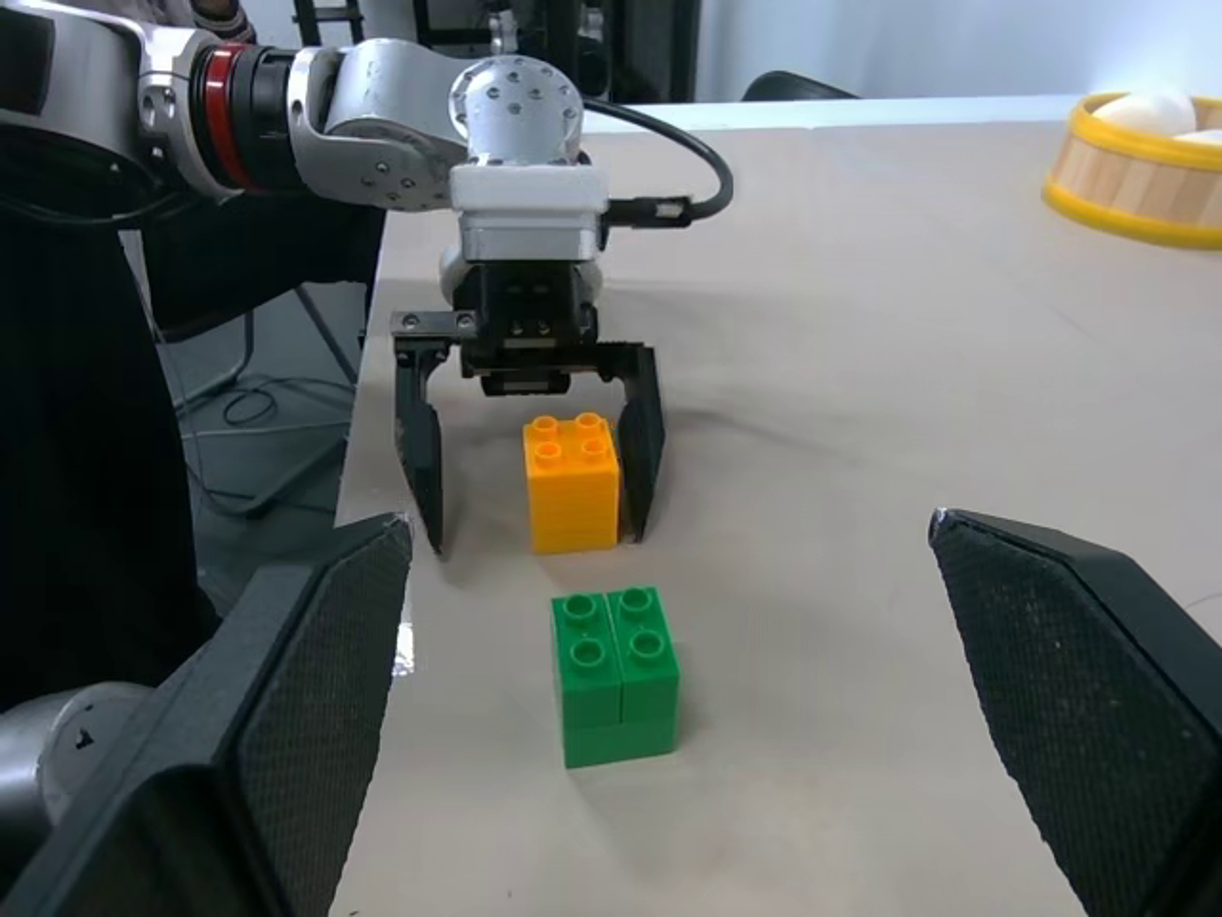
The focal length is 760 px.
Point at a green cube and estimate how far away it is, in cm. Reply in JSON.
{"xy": [610, 669], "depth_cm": 18.7}
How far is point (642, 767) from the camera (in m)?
0.207
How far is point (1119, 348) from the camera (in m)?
0.394
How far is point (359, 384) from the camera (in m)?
0.354
